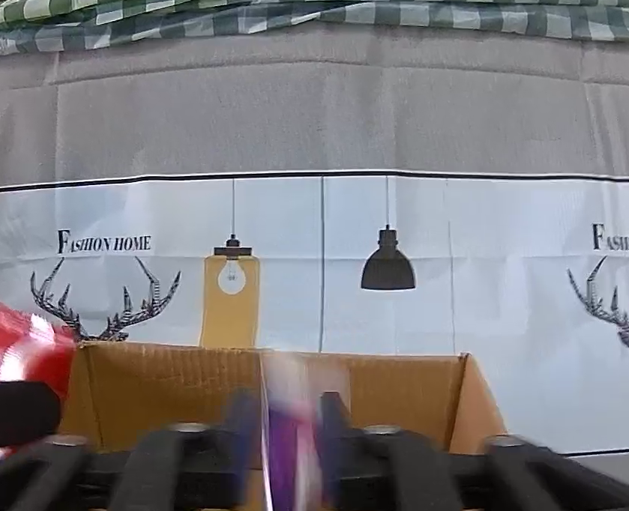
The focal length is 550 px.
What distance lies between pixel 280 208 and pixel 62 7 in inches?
14.19

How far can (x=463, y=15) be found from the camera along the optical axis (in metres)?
0.597

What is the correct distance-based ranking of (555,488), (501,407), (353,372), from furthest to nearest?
(501,407), (353,372), (555,488)

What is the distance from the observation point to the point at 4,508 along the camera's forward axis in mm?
67

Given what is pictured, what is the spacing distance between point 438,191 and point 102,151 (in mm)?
388

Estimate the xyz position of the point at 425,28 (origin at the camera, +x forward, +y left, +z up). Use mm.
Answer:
(608, -131, 264)

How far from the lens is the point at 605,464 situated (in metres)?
0.428

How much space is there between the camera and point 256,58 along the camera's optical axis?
608mm

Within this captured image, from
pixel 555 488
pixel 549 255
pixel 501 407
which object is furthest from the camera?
pixel 549 255

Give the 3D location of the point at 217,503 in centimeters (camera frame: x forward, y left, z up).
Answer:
(8.8, 1.6, -4.2)

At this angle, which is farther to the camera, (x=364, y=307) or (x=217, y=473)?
(x=364, y=307)

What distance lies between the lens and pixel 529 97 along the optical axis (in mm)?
605

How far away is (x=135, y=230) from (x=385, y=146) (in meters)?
0.295

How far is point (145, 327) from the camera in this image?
1.977 feet

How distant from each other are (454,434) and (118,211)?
44.4cm

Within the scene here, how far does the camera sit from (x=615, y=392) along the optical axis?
1.658ft

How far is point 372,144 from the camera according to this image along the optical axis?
605 mm

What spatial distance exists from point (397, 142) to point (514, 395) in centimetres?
29.5

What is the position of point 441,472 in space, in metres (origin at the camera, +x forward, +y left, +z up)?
(0.082, -0.020, -0.034)

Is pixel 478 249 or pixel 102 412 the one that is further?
pixel 478 249

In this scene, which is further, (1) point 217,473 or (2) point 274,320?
(2) point 274,320

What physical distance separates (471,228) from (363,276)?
0.418 feet

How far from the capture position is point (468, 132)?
60.3 cm
